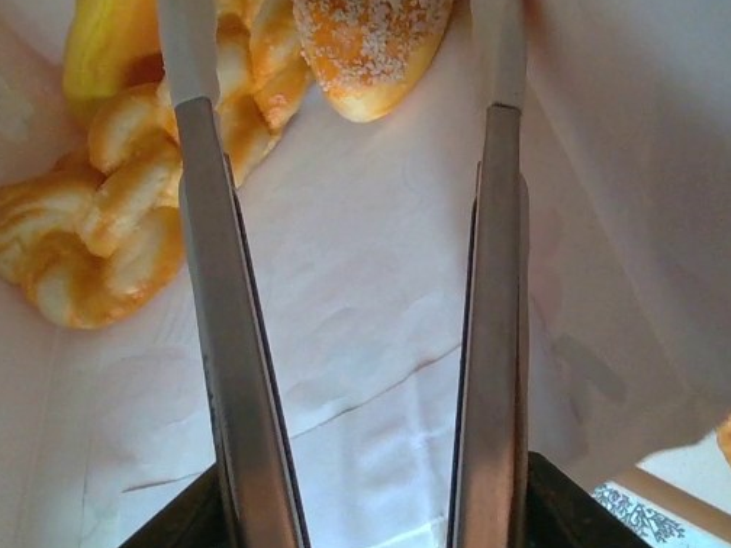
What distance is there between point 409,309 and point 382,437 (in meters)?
0.07

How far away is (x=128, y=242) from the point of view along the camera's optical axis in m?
0.30

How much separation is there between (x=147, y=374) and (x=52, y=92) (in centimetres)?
17.2

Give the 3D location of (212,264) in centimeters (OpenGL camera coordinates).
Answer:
(-2.5, 0.2, -9.4)

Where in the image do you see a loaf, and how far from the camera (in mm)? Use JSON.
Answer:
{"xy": [372, 44], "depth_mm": 201}

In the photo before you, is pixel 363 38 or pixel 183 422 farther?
pixel 183 422

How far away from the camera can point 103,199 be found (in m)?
0.29

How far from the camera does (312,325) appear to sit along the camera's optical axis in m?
0.28

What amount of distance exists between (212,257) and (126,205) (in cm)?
22.4

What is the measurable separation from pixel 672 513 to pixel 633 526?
0.02 meters

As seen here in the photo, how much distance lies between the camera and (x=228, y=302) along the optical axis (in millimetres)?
91

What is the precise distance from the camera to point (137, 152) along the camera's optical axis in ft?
0.96

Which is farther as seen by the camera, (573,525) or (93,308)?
(93,308)

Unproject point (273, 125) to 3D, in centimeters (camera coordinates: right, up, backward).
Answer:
(-4.5, 7.2, -27.5)

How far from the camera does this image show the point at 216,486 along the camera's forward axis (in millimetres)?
79

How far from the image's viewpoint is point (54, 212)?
30.3 cm

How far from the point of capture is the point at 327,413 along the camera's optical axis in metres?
0.28
